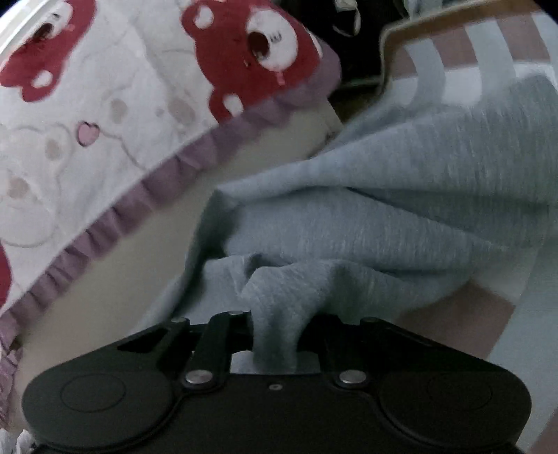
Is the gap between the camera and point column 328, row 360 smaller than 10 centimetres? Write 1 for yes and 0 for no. 1
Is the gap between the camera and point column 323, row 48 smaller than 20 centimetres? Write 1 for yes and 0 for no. 0
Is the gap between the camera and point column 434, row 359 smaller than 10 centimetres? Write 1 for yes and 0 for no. 1
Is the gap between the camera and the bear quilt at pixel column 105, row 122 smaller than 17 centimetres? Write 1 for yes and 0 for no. 0
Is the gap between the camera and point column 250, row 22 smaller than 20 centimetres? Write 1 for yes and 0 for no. 0
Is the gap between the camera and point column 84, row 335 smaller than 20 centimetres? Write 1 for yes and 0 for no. 0
